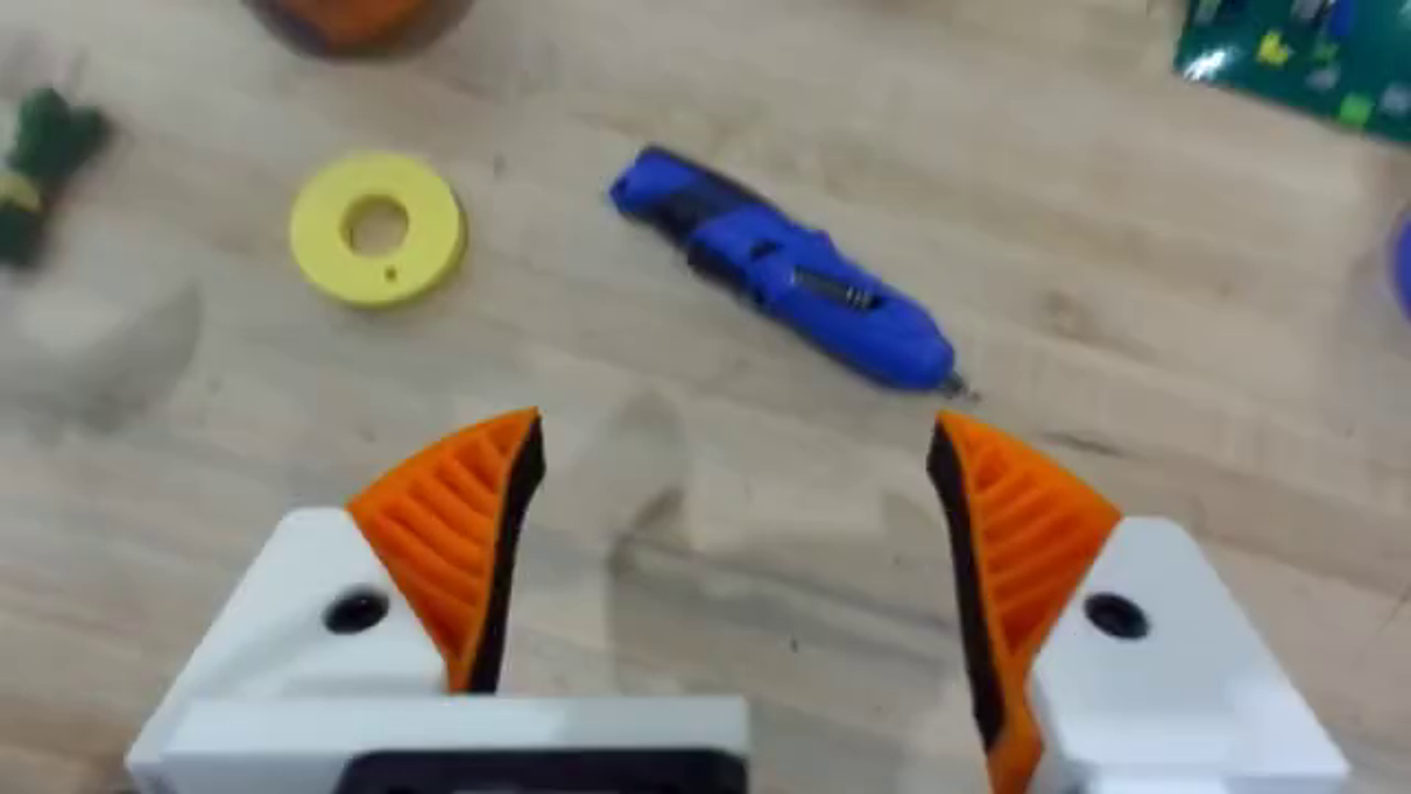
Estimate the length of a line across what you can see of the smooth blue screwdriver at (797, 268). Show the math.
True span ~ 5.3 cm
Edge pixels: (767, 317), (821, 233)
Span in the image = sqrt((821 - 767)**2 + (317 - 233)**2) = 100 px
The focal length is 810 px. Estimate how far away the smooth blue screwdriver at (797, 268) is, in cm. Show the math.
Depth = focal length * true span / span in the image = 810 * 5.3 / 100 = 42.9 cm
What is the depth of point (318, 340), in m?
0.439
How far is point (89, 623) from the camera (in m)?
0.405
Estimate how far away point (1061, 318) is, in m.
0.469
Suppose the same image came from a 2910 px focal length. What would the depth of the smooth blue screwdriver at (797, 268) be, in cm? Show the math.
Depth = focal length * true span / span in the image = 2910 * 5.3 / 100 = 154.2 cm
